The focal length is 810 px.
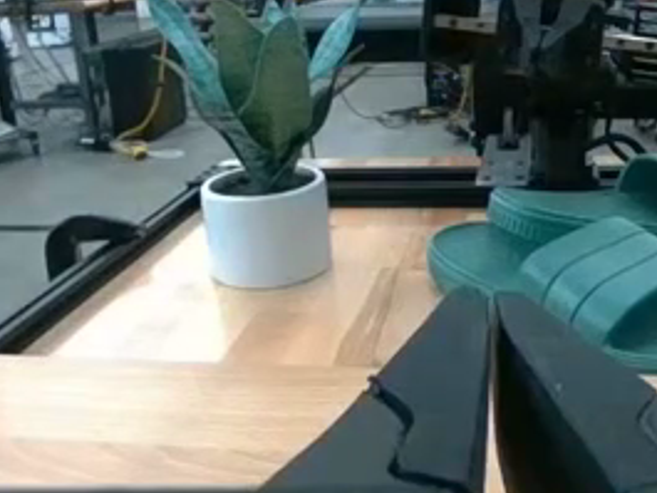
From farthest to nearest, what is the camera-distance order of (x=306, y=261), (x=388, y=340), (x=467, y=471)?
(x=306, y=261)
(x=388, y=340)
(x=467, y=471)

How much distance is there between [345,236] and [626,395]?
668 mm

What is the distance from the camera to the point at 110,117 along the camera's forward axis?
454.4 cm

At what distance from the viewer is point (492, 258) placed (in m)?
0.627

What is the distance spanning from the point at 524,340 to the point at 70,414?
309 mm

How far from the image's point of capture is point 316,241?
0.659 meters

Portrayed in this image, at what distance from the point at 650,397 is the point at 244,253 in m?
0.581

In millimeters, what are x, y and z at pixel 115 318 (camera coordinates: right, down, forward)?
(-160, 53, 636)

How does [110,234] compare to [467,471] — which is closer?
[467,471]

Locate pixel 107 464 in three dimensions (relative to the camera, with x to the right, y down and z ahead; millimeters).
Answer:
(-83, 83, 325)

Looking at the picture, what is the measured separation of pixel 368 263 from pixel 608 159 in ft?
1.004

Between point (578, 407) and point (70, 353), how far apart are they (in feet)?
1.849

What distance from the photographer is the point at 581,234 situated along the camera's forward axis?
51.7 cm

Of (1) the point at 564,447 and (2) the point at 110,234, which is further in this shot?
(2) the point at 110,234

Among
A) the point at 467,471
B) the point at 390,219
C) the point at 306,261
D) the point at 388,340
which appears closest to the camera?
the point at 467,471

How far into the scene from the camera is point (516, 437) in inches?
3.40

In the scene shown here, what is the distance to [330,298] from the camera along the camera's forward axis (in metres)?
0.625

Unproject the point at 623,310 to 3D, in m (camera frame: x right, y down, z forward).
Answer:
(0.159, 0.035, 0.422)

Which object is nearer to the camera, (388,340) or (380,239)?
(388,340)

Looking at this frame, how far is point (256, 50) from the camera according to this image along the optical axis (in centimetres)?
61.9

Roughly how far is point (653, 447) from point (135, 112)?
4715 millimetres

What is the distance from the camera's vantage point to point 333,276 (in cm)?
66.5

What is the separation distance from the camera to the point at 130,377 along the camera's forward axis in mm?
382
